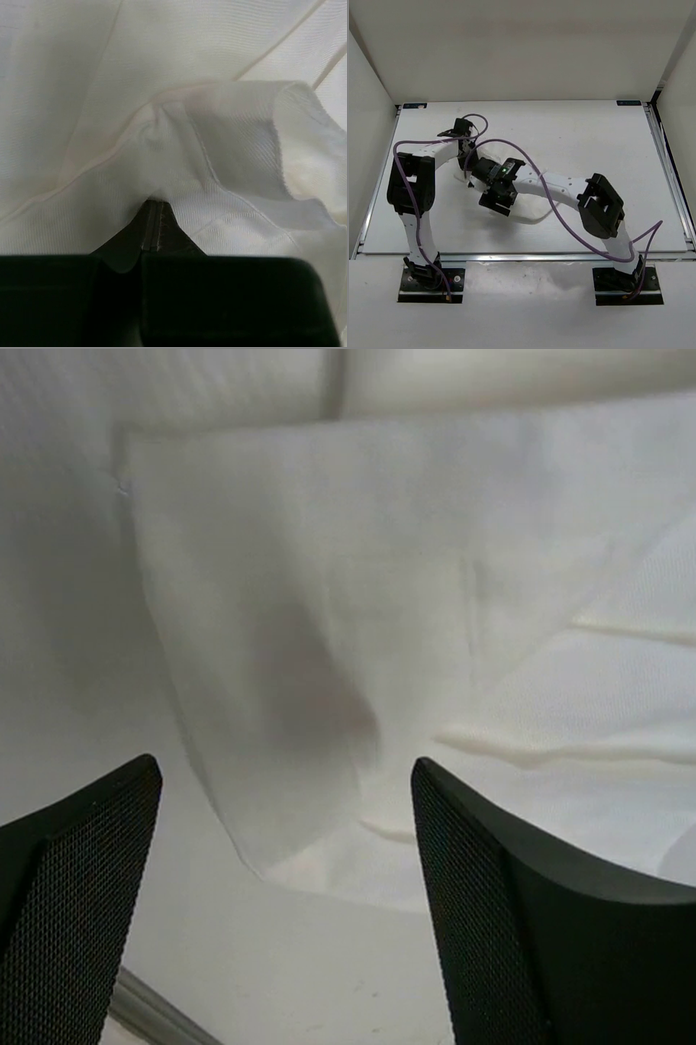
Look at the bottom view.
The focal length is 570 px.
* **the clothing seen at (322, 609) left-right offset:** right by 1 centimetre
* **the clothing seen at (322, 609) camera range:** 19 centimetres
